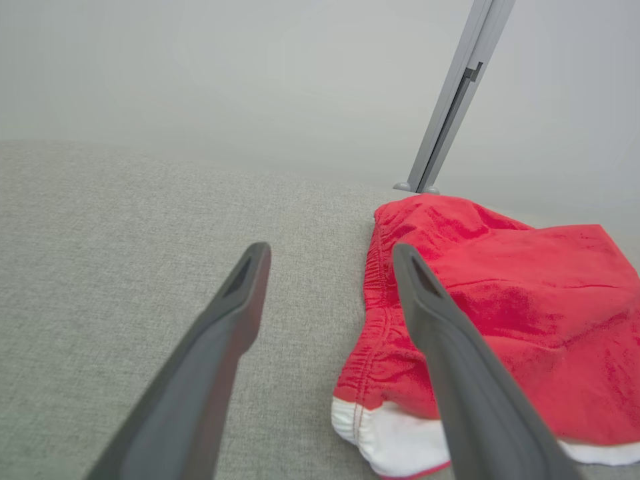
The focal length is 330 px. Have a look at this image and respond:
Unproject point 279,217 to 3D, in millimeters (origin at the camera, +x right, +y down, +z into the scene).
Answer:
(-38, -21, 307)

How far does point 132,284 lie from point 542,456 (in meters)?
0.233

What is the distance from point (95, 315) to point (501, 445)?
0.221 m

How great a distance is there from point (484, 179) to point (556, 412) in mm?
619

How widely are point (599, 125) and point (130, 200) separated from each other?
0.817m

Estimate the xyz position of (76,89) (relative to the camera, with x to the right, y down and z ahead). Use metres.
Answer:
(-0.456, -0.282, 0.615)

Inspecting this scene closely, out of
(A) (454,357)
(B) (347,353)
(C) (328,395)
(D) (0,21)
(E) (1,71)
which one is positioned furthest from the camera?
(E) (1,71)

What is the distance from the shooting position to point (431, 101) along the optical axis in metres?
0.594

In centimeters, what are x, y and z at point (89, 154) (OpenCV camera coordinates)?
(-25.4, -9.4, 36.6)

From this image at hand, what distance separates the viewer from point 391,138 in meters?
0.642

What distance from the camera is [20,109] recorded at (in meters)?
0.642

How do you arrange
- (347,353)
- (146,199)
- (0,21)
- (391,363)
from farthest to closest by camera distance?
(0,21) > (146,199) > (347,353) > (391,363)

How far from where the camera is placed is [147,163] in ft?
1.196

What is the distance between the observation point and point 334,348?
8.01 inches

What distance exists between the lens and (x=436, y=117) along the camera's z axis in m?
0.617

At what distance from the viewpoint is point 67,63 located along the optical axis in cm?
58.7

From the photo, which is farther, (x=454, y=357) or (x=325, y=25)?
(x=325, y=25)

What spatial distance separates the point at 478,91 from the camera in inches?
23.03

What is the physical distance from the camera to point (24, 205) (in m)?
0.271

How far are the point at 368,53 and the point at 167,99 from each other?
381mm

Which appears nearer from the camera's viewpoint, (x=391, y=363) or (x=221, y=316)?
(x=221, y=316)

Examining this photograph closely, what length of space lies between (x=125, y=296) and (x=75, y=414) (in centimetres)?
7.2

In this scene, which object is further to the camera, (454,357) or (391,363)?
(391,363)
